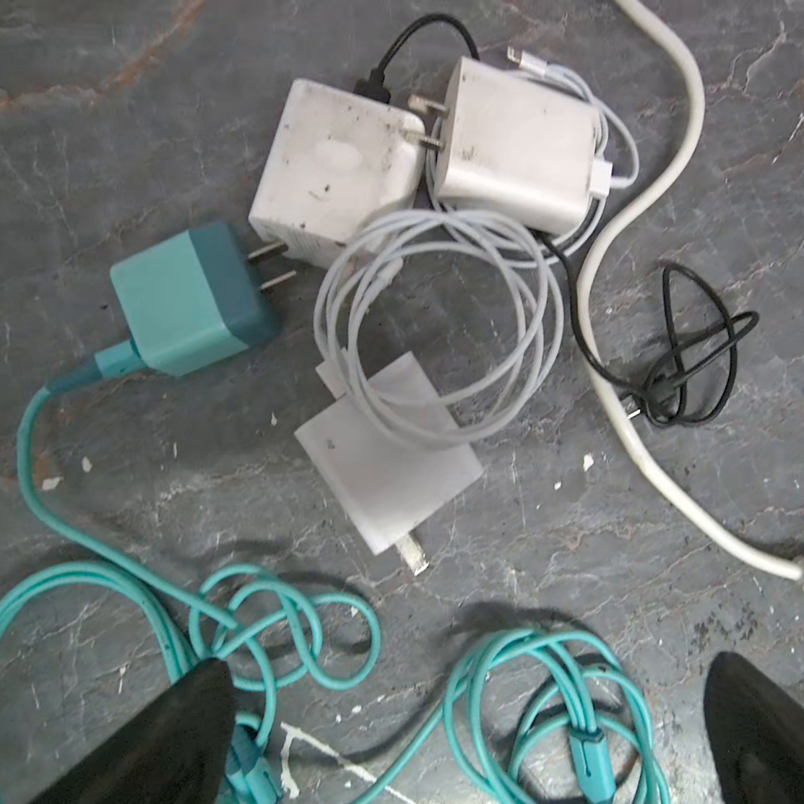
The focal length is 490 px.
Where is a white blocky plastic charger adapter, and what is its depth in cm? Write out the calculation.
Pixel: (344, 160)
Opposite edges: (268, 158), (411, 204)
Apparent size = sqrt((411 - 268)^2 + (204 - 158)^2) = 150 px
Real size: about 5.6 cm
Depth = focal length * real size / apparent size = 490 * 5.6 / 150 = 18.3 cm
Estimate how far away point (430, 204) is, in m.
0.21
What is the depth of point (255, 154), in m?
0.21
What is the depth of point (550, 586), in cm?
20.3
